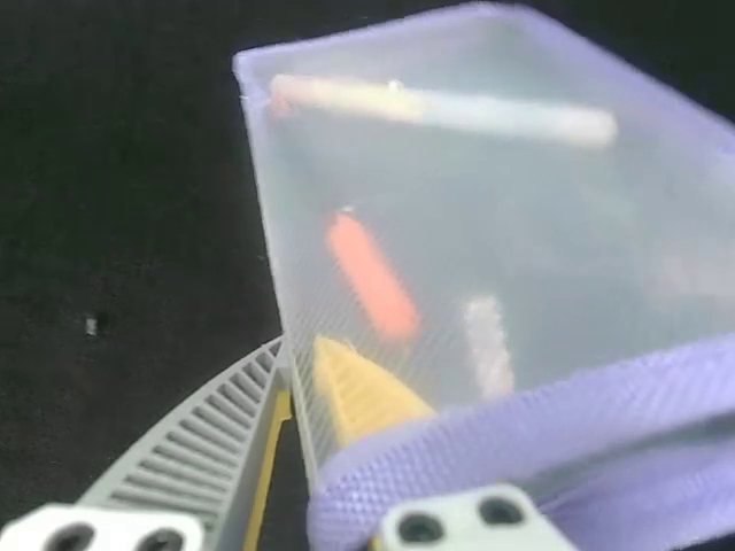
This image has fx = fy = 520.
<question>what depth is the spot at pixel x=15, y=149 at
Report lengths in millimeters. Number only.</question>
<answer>299</answer>
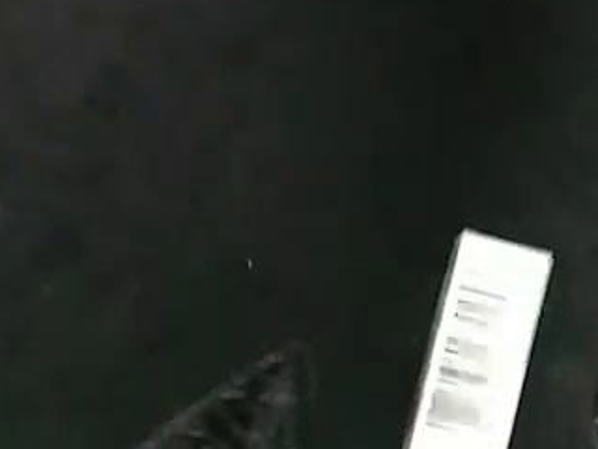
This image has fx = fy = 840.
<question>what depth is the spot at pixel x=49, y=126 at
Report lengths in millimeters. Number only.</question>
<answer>191</answer>
